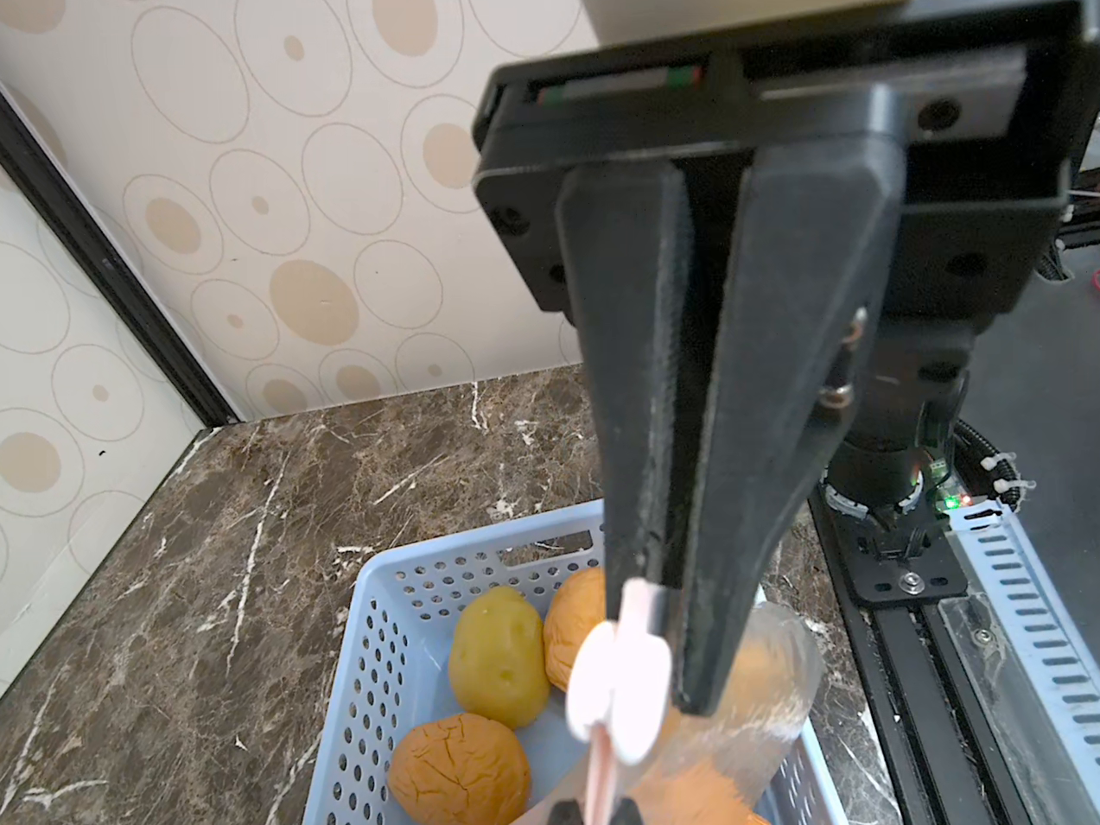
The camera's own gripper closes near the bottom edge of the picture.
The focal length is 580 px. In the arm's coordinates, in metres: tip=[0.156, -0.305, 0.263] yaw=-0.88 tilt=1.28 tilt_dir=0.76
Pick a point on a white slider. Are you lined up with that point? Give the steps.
White slider: pixel (619, 688)
Spot straight below the gripper: (594, 824)
Offset right in the picture ~ 0.010 m
Offset up in the picture ~ 0.009 m
Picture right, in the arm's axes = (cos(yaw), sin(yaw)) = (cos(-0.88), sin(-0.88)) = (0.637, -0.771)
Picture up, in the arm's axes = (-sin(yaw), cos(yaw)) = (0.771, 0.637)
Move = offset right * picture right + offset up * picture up = 0.010 * (0.637, -0.771) + 0.009 * (0.771, 0.637) = (0.013, -0.002) m
Target = tip + move = (0.156, -0.305) + (0.013, -0.002) = (0.169, -0.307) m
Distance to move = sqrt(0.013**2 + (-0.002)**2) = 0.013 m
Lined up (within 0.02 m)? 0.013 < 0.02, so yes
